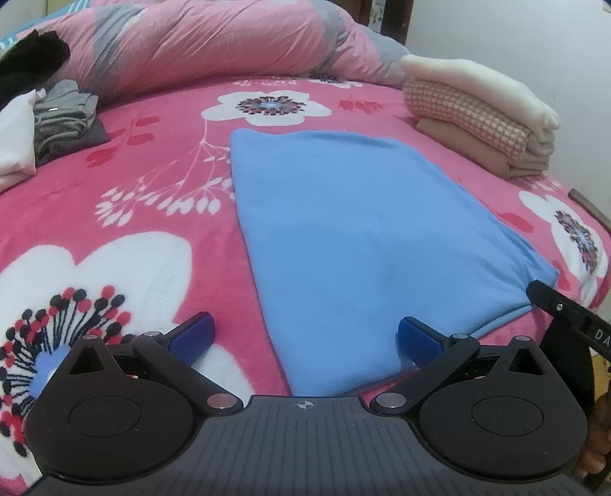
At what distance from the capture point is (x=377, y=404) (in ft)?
0.204

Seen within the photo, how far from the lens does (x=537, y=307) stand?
0.178m

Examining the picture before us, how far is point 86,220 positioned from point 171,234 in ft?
0.312

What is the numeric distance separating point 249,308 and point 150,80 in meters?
0.639

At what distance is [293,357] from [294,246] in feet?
0.248

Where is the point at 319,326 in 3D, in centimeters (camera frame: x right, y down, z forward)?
(0.6, 3.9, 14.6)

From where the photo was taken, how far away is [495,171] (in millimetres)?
399

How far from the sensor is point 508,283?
18.3 centimetres

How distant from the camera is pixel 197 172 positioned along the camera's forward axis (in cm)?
27.1

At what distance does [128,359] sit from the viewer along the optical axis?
0.081 metres

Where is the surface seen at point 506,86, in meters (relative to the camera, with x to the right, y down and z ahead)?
(0.319, -0.265, 0.318)

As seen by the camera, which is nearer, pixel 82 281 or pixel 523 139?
pixel 82 281

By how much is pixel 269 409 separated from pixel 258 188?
0.623 feet

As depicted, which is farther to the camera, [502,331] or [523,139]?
[523,139]

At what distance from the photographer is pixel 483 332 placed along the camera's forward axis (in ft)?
0.517

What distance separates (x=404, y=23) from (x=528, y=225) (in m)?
2.123

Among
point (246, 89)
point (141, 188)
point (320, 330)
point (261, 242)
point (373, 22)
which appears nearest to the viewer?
point (320, 330)

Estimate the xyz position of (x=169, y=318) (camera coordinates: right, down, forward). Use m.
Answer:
(-0.077, 0.037, 0.144)

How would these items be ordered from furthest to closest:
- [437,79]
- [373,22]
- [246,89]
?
[373,22], [246,89], [437,79]

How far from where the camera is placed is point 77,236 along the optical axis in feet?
0.594

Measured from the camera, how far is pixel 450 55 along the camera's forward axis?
1.288 meters

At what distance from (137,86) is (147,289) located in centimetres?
60.3

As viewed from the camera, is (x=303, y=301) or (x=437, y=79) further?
(x=437, y=79)
